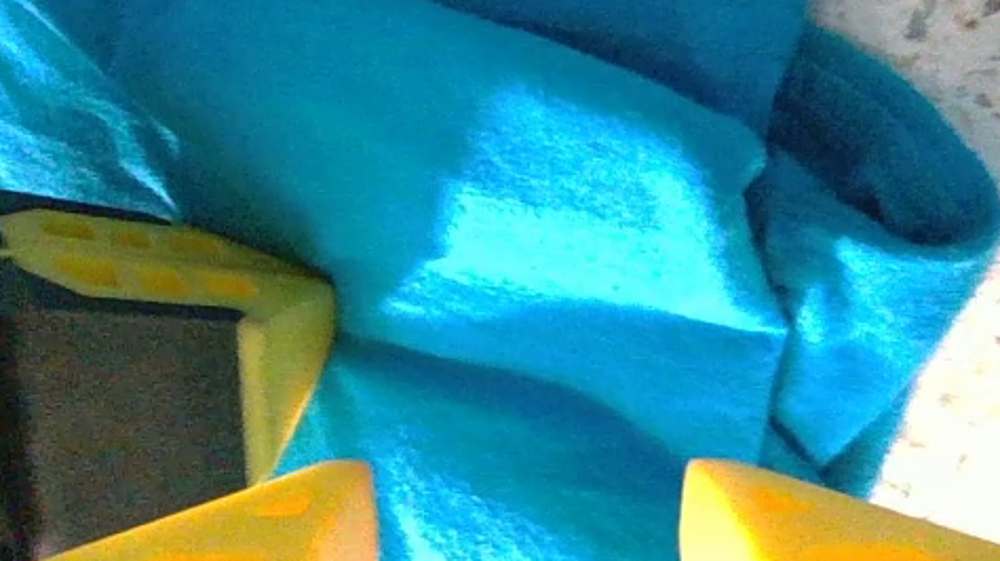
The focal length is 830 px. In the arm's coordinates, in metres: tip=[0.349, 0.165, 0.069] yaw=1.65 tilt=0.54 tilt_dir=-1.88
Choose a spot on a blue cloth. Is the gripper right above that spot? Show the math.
Blue cloth: pixel (631, 224)
Going straight down, the gripper lands at: (653, 363)
Gap right in the image ≈ -0.001 m
Gap up in the image ≈ 0.023 m
Image right, in the arm's axes = (cos(yaw), sin(yaw)) = (cos(1.65), sin(1.65)) = (-0.079, 0.997)
Image up, in the arm's axes = (-sin(yaw), cos(yaw)) = (-0.997, -0.079)
Move = gap right × image right + gap up × image up = -0.001 × (-0.079, 0.997) + 0.023 × (-0.997, -0.079) = (-0.023, -0.003) m
Goal = tip + move = (0.349, 0.165) + (-0.023, -0.003) = (0.326, 0.162) m
Distance to move = √((-0.023)² + (-0.003)²) = 0.023 m
Lined up (within 0.02 m)? 0.023 ≥ 0.02, so no
